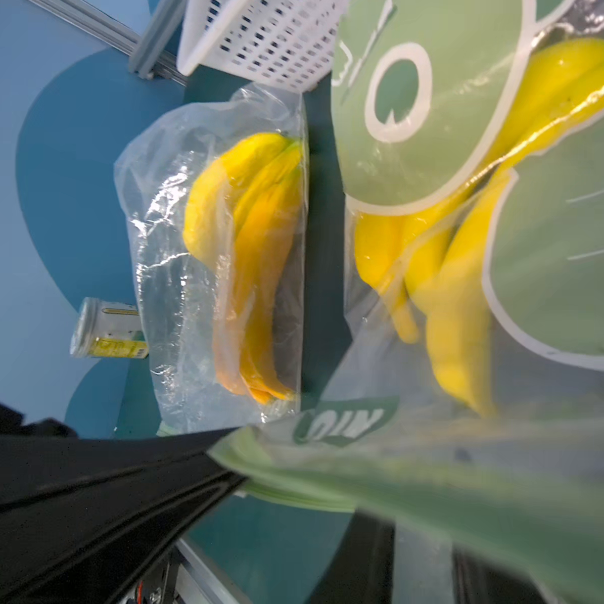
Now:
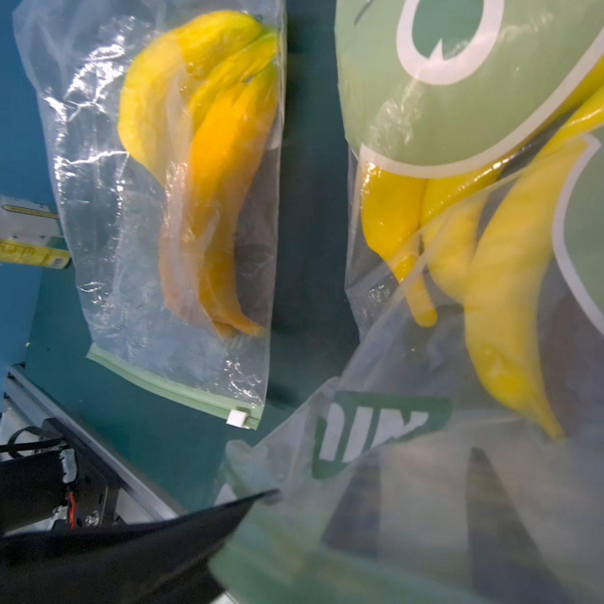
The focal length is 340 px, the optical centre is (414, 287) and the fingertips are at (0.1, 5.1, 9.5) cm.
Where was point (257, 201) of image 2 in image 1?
[286, 279]
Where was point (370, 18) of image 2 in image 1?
[350, 100]
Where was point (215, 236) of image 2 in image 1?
[252, 313]
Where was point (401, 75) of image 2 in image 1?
[369, 139]
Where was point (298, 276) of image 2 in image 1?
[322, 340]
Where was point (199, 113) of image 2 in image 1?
[243, 213]
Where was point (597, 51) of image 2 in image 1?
[507, 99]
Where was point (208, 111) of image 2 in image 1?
[250, 211]
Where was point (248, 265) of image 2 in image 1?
[279, 335]
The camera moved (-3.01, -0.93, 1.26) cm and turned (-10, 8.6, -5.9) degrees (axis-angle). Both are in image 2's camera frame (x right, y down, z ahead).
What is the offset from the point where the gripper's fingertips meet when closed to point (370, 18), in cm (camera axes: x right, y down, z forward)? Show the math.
Same point in image 1: (350, 100)
Lens distortion: small
Without the rotation = (350, 100) rotated by (10, -8.6, 5.9) degrees = (310, -6)
Disparity in x = 310 − 370 = -60 px
Pixels from centre = 310 − 414 = -104 px
Depth = (focal length × move right − pixels from centre × move ahead) / disparity = (340 × (-3.01) − (-104) × 1.26) / (-60) = (-1023.4 − (-131.04)) / (-60) = -892.36 / (-60) = 14.9 cm
Right of the camera ≈ -1.9 cm
Down from the camera ≈ -11.0 cm
Offset = (right, down, depth) − fingertips = (-1.9, -11.0, 14.9) − (0.1, 5.1, 9.5) = (-2.0, -16.1, 5.4) cm
Is that point where the fingertips would close? no
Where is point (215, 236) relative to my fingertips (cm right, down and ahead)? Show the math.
Same point in image 1: (252, 313)
Lens distortion: small
Without the rotation = (252, 313) rotated by (10, -8.6, 5.9) degrees = (184, 232)
Disparity in x = 184 − 215 = -31 px
Pixels from centre = 184 − 414 = -230 px
Depth = (focal length × move right − pixels from centre × move ahead) / disparity = (340 × (-3.01) − (-230) × 1.26) / (-31) = (-1023.4 − (-289.8)) / (-31) = -733.6 / (-31) = 23.7 cm
Right of the camera ≈ -13.9 cm
Down from the camera ≈ -3.2 cm
Offset = (right, down, depth) − fingertips = (-13.9, -3.2, 23.7) − (0.1, 5.1, 9.5) = (-14.0, -8.3, 14.2) cm
Is that point where the fingertips would close? no
